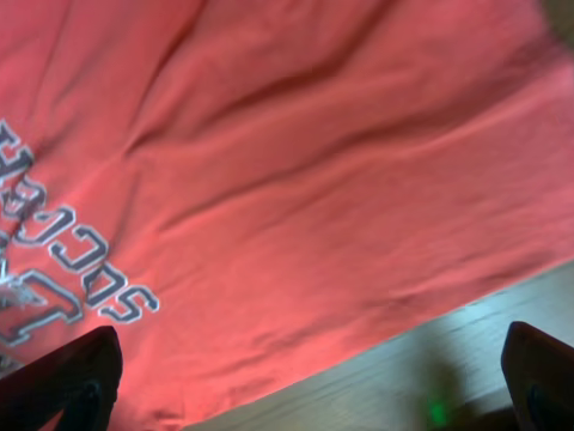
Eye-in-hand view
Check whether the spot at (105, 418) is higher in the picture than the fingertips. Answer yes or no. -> No.
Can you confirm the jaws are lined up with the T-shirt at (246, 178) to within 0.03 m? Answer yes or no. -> No.
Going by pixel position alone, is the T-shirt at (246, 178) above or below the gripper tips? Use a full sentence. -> The T-shirt at (246, 178) appears above the gripper tips in the camera image.
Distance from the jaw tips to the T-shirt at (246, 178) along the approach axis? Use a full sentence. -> Projected onto the approach axis, the distance from the fingertips to the T-shirt at (246, 178) comes to 0.181 m.
